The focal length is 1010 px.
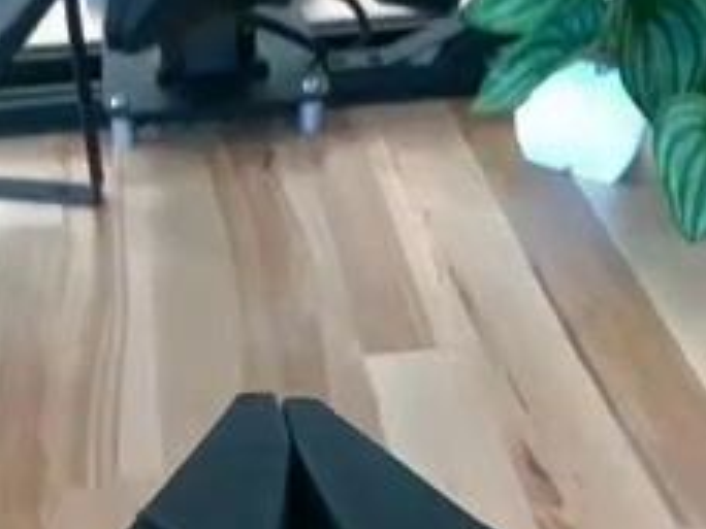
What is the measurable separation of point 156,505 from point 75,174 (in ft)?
1.607

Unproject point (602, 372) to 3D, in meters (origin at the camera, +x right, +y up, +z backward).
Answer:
(0.101, -0.045, -0.438)

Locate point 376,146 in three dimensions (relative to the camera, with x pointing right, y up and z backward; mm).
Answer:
(11, 65, -572)

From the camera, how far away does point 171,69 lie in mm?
574

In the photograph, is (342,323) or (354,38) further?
(354,38)

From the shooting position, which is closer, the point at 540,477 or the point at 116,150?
the point at 540,477

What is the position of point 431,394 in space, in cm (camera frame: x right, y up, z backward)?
(3.1, -5.4, -42.3)

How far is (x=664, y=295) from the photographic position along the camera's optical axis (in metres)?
0.481

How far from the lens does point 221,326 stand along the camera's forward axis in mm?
450

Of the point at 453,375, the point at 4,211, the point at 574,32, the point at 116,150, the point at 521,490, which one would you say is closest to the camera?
the point at 521,490

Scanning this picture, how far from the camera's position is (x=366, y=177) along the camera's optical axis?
1.792ft

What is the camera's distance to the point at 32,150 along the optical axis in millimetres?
559

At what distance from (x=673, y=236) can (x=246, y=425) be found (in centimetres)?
45.0

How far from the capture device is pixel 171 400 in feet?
1.353

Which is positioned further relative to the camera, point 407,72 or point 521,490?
point 407,72

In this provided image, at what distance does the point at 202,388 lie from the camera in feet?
1.377

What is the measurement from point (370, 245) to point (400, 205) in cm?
4.0

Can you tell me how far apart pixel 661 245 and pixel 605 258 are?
2.9 centimetres

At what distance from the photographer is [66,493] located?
37.2cm

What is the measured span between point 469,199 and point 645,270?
93 mm

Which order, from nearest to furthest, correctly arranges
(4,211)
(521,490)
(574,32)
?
(521,490) → (574,32) → (4,211)

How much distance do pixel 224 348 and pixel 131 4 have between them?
189 millimetres

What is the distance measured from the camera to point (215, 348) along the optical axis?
439 millimetres
